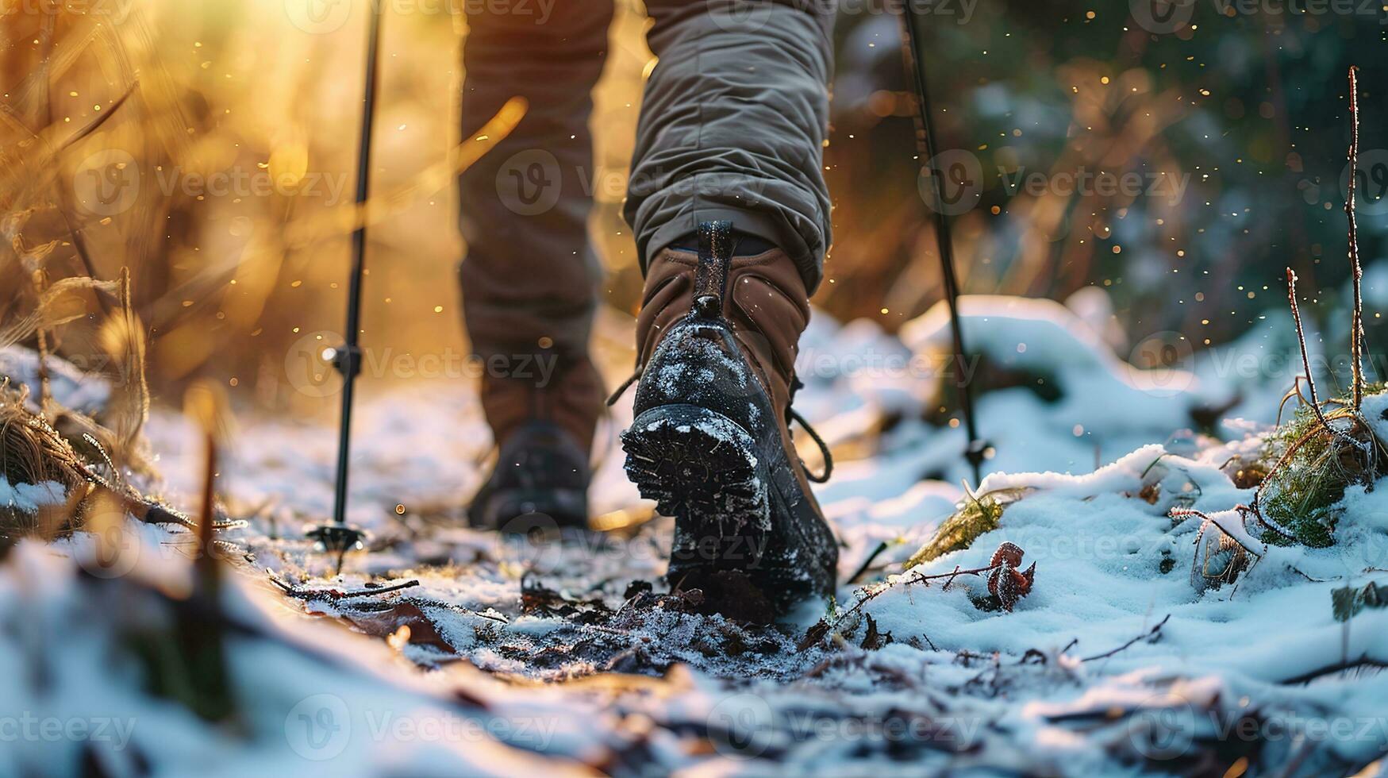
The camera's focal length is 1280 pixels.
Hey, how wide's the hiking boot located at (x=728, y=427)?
It measures about 11.5 cm.

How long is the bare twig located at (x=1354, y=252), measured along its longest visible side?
Estimated 19.7 cm.

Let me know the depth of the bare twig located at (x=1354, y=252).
Roughly 70.9 cm.

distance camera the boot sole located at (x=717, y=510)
80.3 cm.

